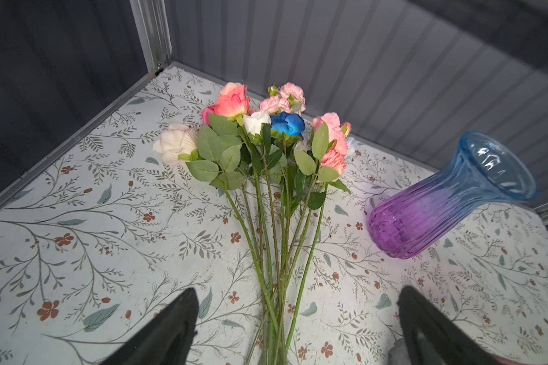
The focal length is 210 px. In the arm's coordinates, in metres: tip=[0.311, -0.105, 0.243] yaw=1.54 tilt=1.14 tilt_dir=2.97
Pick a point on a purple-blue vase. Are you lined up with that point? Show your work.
Purple-blue vase: at (485, 176)
Going straight down, the gripper lands at: (243, 334)
Error right in the picture ≈ 0.223 m
Error up in the picture ≈ 0.126 m
Picture right, in the arm's axes = (cos(yaw), sin(yaw)) = (cos(1.54), sin(1.54)) = (0.031, 1.000)
Picture up, in the arm's axes = (-sin(yaw), cos(yaw)) = (-1.000, 0.031)
Move = error right × picture right + error up × picture up = 0.223 × (0.031, 1.000) + 0.126 × (-1.000, 0.031) = (-0.119, 0.227) m
Target = tip + move = (0.311, -0.105) + (-0.119, 0.227) = (0.192, 0.122) m
Length of the move = √((-0.119)² + 0.227²) = 0.256 m
Lined up (within 0.02 m)? 0.256 ≥ 0.02, so no
